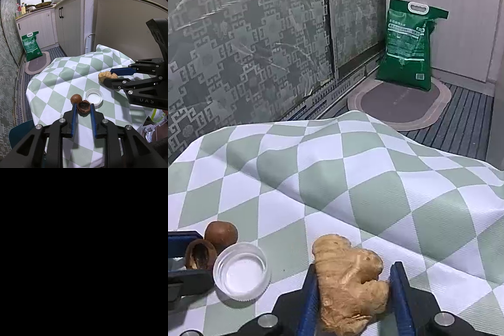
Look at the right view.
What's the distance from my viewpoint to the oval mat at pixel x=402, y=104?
42.6 in
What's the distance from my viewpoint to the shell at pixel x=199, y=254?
5.1 in
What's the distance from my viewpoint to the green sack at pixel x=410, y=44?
43.1 in
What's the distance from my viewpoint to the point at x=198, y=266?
5.0 in
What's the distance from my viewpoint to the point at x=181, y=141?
20.5 in
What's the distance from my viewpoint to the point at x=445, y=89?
46.3 in
